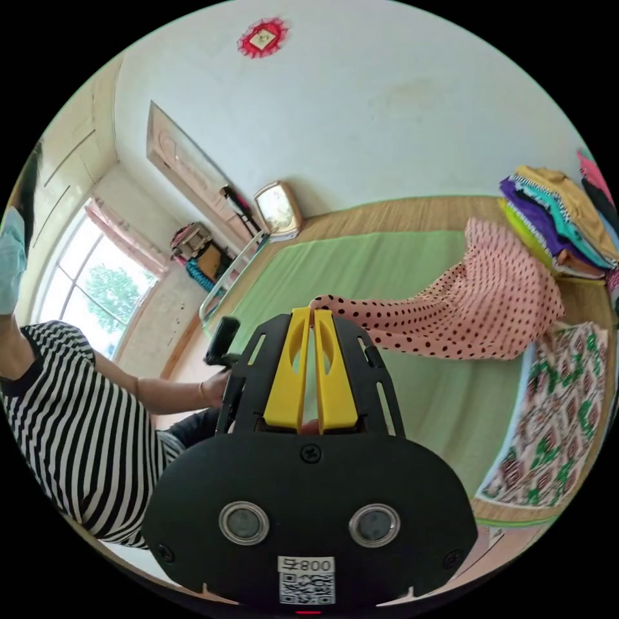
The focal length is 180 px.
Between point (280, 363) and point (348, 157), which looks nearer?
point (280, 363)

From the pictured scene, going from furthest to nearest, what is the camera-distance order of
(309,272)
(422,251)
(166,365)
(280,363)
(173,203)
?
(166,365), (173,203), (309,272), (422,251), (280,363)

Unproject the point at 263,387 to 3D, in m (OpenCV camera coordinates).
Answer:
(-0.020, 0.030, 0.069)

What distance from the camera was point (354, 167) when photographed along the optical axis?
66.5cm

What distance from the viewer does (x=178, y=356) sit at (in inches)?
107.98

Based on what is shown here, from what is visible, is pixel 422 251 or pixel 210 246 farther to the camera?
pixel 210 246

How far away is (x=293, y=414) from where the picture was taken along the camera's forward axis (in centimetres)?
6.0

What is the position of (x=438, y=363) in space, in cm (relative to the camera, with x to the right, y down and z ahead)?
(26.3, 10.3, 31.2)

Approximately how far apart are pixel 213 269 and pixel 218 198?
3.677 ft

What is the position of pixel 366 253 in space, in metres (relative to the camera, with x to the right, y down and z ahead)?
(0.194, -0.213, 0.601)

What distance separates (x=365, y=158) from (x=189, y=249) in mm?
2250

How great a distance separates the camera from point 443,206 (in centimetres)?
52.8

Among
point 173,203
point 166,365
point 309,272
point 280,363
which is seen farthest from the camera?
point 166,365

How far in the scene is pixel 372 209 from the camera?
0.756 metres

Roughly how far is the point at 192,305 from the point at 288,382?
3.503 m

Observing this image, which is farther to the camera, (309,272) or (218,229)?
(218,229)

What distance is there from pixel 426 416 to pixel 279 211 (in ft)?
4.176

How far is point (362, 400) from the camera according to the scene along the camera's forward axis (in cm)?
6.5

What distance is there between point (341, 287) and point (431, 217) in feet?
1.465

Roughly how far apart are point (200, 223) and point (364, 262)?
2.416 m

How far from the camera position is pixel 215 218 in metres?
1.837

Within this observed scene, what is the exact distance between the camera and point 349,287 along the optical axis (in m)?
0.556

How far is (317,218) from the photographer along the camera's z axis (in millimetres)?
1010
